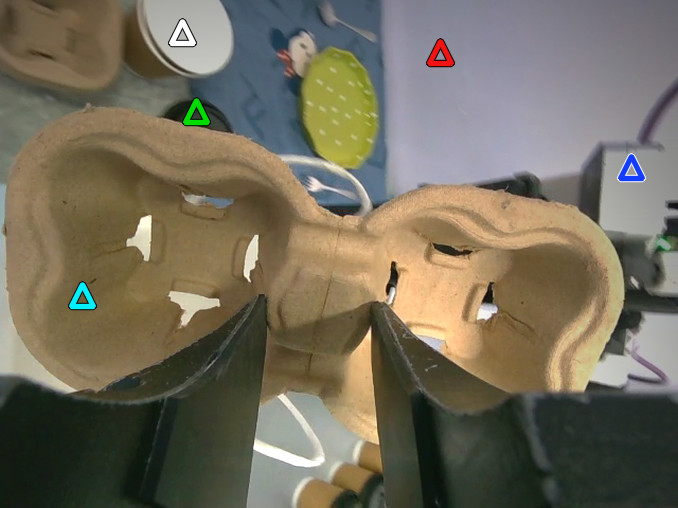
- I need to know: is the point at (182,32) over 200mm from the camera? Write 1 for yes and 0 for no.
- 1
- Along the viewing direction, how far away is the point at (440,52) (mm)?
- 775mm
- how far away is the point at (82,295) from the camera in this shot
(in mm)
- 154mm
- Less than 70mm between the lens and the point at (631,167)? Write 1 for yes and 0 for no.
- 0
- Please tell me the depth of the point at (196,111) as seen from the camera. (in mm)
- 411mm
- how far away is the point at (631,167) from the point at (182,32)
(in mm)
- 388mm
